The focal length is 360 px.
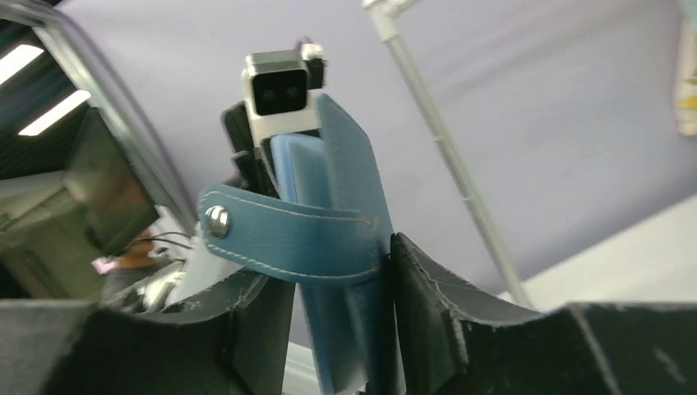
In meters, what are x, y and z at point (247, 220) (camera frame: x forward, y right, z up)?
(0.097, -0.027, -0.006)

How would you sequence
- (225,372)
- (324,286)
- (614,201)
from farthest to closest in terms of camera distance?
(614,201)
(324,286)
(225,372)

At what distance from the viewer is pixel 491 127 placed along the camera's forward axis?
67.7 centimetres

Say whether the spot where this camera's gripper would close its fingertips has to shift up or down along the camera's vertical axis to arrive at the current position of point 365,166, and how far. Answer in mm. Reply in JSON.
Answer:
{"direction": "up", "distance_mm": 29}

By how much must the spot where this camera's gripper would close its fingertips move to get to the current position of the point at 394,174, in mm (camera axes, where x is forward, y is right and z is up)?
(559, 98, 64)

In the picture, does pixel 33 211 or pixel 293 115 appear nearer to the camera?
pixel 293 115

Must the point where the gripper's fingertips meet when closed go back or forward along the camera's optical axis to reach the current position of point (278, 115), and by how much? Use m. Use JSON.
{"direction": "forward", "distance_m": 0.133}

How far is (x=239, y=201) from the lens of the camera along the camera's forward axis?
0.321ft

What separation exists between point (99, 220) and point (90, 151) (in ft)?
0.534

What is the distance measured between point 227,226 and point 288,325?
47mm

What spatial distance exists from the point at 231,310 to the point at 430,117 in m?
0.476

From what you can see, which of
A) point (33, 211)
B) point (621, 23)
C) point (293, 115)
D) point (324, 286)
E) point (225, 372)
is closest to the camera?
point (225, 372)

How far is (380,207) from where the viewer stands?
0.146m

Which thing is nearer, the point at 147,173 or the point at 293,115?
the point at 293,115

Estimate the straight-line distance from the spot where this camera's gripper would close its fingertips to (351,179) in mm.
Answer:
34

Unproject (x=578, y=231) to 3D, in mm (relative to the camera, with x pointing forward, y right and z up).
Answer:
(713, 468, -66)

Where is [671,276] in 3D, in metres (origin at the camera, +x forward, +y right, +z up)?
(0.526, 0.485, -0.115)

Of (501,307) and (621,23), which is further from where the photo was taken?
(621,23)

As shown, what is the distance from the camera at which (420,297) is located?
91 mm

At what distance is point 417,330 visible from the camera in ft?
0.309

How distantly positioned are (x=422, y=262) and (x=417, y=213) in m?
0.629

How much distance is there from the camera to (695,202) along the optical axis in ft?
2.077

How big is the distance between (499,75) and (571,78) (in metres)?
0.132

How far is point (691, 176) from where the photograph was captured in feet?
2.219

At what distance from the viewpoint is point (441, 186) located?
27.91 inches

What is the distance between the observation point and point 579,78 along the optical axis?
2.129ft

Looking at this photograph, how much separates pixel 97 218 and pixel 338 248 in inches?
31.66
